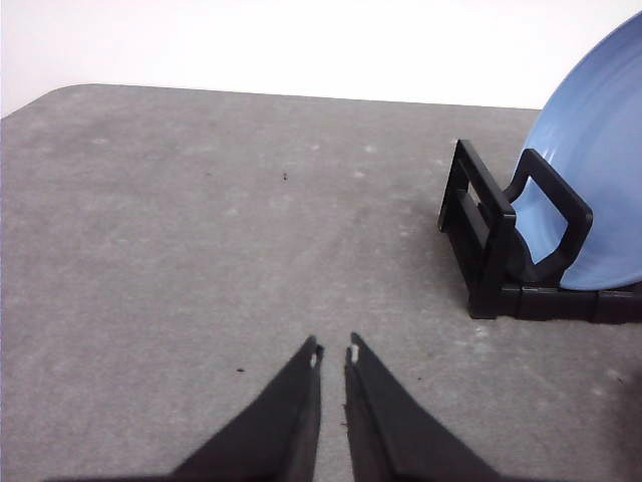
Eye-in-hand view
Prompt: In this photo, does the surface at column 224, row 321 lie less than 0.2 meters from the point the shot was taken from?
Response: nope

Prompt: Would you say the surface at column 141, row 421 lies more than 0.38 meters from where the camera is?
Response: nope

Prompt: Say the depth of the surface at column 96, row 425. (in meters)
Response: about 0.222 meters

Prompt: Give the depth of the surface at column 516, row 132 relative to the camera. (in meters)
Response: about 0.619 meters

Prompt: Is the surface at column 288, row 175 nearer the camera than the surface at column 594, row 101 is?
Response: nope

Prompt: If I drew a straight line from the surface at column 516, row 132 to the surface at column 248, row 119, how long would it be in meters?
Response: about 0.360 meters

